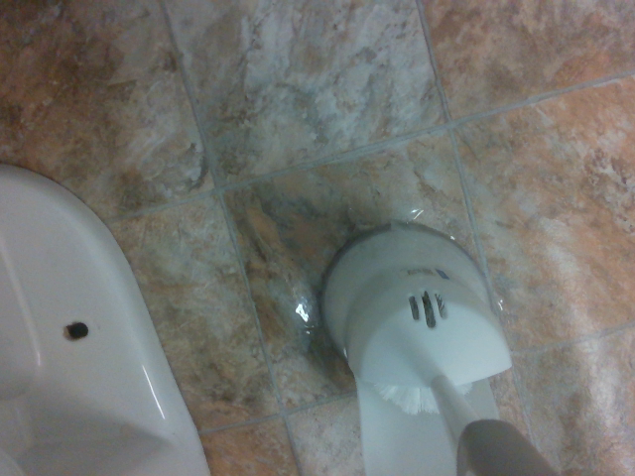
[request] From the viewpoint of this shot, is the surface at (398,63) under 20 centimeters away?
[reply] No
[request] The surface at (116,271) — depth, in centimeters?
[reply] The surface at (116,271) sits about 47.8 centimeters away.
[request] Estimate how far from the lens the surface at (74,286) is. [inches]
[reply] The surface at (74,286) sits about 18.7 inches away.
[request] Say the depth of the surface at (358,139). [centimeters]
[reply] 46.6 centimeters from the camera.
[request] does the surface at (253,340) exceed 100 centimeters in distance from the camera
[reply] No
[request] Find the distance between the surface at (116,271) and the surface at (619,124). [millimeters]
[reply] 403 millimeters or so.
